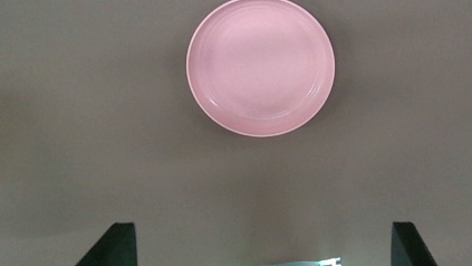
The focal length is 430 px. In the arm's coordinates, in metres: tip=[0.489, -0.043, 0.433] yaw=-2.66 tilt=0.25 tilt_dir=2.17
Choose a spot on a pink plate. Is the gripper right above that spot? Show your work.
Pink plate: pixel (260, 55)
Where the gripper would land: (274, 9)
Gap right in the picture ≈ -0.021 m
Gap up in the picture ≈ -0.064 m
Picture right, in the arm's axes = (cos(yaw), sin(yaw)) = (cos(-2.66), sin(-2.66)) = (-0.886, -0.463)
Picture up, in the arm's axes = (-sin(yaw), cos(yaw)) = (0.463, -0.886)
Move = gap right × picture right + gap up × picture up = -0.021 × (-0.886, -0.463) + (-0.064) × (0.463, -0.886) = (-0.011, 0.066) m
New position = tip + move = (0.489, -0.043) + (-0.011, 0.066) = (0.478, 0.023) m
Distance to move = √((-0.011)² + 0.066²) = 0.067 m
Lined up (within 0.02 m)? 0.067 ≥ 0.02, so no
